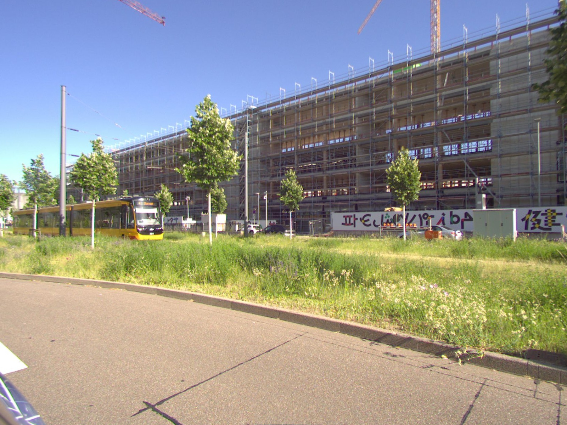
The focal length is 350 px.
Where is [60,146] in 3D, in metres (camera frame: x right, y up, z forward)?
(-13.63, 3.91, 21.60)

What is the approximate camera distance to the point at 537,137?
34935 mm

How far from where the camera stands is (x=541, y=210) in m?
28.7

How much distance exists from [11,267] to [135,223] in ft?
51.9

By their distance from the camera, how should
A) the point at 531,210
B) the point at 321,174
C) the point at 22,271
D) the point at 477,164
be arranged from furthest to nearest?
1. the point at 321,174
2. the point at 477,164
3. the point at 531,210
4. the point at 22,271

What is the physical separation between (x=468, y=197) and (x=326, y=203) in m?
19.4

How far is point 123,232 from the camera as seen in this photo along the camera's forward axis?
2522 cm

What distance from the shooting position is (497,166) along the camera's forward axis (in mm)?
37133

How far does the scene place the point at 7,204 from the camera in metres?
31.6

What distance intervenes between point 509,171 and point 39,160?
4199cm

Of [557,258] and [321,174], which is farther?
[321,174]

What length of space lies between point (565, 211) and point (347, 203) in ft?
82.3

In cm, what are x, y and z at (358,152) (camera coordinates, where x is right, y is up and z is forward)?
(1026, 802, 4833)

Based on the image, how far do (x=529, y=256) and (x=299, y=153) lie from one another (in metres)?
42.7

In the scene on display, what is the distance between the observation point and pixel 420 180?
2241cm

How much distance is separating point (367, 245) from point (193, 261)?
49.1 feet

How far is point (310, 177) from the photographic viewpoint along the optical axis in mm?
51016

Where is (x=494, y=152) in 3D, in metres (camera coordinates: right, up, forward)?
(22.33, 6.24, 37.38)

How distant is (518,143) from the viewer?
118 ft

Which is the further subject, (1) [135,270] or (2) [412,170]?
(2) [412,170]

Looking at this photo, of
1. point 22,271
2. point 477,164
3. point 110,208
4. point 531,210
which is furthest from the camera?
point 477,164

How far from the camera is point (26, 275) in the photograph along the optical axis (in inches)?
357

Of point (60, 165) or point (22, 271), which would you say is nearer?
point (22, 271)
